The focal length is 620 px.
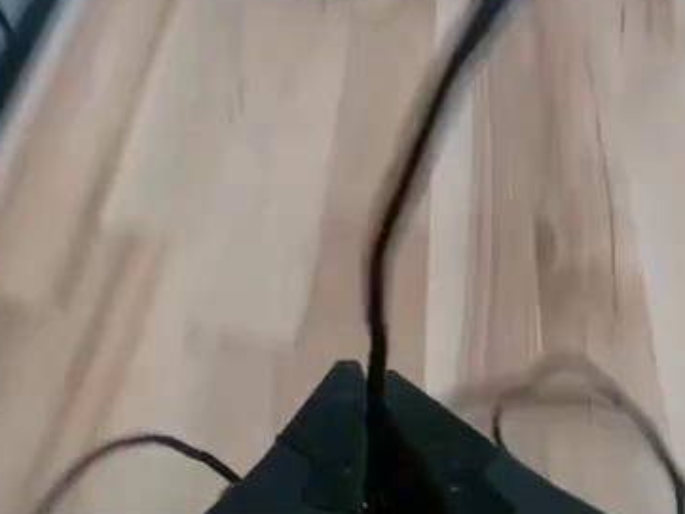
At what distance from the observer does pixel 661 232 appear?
0.27 meters

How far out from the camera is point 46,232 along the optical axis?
0.761ft

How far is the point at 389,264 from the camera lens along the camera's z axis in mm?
242

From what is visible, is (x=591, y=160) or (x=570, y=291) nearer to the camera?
(x=570, y=291)

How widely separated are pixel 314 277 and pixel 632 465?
0.425 ft

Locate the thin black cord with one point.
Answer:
(416, 152)

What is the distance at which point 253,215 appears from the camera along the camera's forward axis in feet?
0.81

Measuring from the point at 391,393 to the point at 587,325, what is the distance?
0.557 feet

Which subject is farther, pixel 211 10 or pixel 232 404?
pixel 211 10

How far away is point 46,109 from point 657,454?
0.28m

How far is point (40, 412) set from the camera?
197mm

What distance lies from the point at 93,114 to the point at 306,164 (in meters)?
0.10

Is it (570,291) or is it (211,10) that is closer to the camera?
(570,291)

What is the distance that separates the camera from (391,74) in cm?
29.7

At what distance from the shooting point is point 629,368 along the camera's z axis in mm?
231

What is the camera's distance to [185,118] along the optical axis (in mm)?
269

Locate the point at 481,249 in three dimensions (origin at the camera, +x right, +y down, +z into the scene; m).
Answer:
(0.055, -0.003, 0.251)

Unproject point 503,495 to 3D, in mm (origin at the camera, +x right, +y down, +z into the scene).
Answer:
(16, 24, 62)
